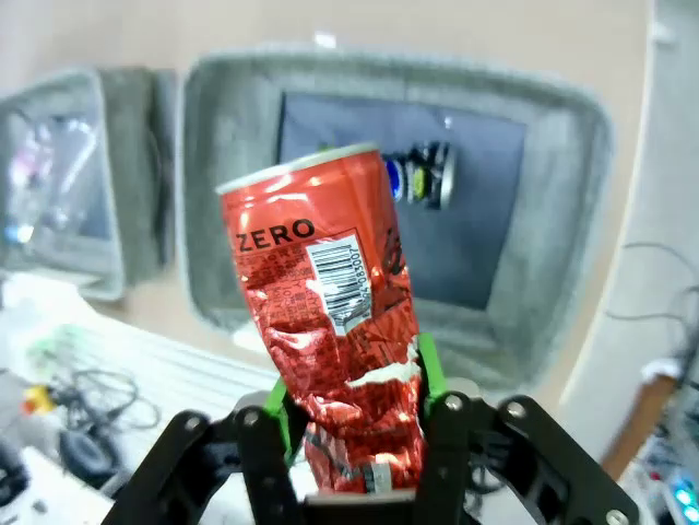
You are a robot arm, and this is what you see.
Estimate, in the real 3D scene, the distance from the red can at (328, 295) to the basket at (557, 220). Best guess: 8.9 inches.
distance from camera to the red can at (328, 295)? Close to 4.0 inches.
Let me check the distance from the surface at (433, 422) to the surface at (629, 147). I get 12.6 inches.
Camera distance of the surface at (433, 422)? I'd say 3.7 inches.
From this vantage point, how far off is the surface at (649, 346)? 43.6 inches, roughly.
the depth at the basket at (557, 220)? That's 10.2 inches.
Along the camera's viewing axis, how much farther is the surface at (649, 327) than the surface at (38, 143)? Close to 29.4 inches.
Guess how far the surface at (641, 84) is from the lens. Somewhere near 9.9 inches.
